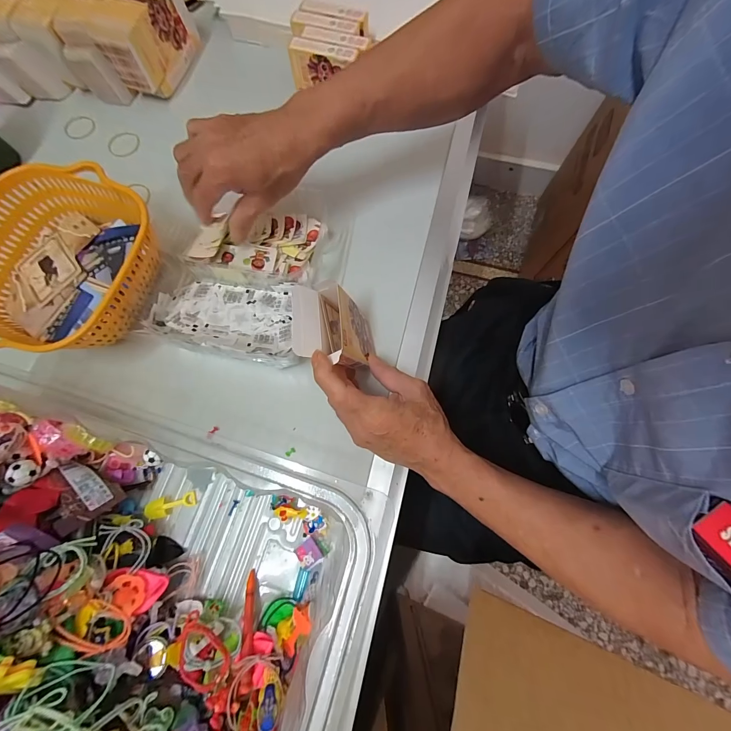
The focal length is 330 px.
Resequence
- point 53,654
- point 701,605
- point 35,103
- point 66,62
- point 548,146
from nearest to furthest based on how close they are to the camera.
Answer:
1. point 701,605
2. point 53,654
3. point 66,62
4. point 35,103
5. point 548,146

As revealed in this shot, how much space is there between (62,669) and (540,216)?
137.2 centimetres

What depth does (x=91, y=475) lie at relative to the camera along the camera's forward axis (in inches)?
12.75

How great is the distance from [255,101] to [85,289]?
0.420 m

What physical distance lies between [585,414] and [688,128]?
0.193m

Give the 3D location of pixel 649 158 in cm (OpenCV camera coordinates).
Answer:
(17.2, -12.5, 19.9)

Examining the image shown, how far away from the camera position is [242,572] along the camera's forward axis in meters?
0.332

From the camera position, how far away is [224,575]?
1.090ft

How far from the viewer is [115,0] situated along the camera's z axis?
0.438 metres

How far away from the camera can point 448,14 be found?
28.3cm

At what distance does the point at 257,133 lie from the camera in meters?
0.301

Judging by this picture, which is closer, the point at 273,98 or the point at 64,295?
the point at 64,295

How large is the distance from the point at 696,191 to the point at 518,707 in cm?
38.9

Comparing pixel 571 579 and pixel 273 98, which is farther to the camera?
pixel 273 98

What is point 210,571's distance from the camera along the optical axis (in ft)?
1.094

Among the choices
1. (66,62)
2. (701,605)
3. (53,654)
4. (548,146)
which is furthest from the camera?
(548,146)

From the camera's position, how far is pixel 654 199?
0.676 feet

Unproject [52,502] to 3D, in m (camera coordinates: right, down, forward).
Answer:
(-0.280, 0.123, 0.298)

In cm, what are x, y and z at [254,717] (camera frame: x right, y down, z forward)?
(-9.2, 29.3, 27.4)

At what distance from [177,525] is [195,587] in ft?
0.203

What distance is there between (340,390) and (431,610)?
0.613 m

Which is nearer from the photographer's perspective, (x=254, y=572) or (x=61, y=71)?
(x=254, y=572)

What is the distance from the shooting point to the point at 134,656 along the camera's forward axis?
281 mm
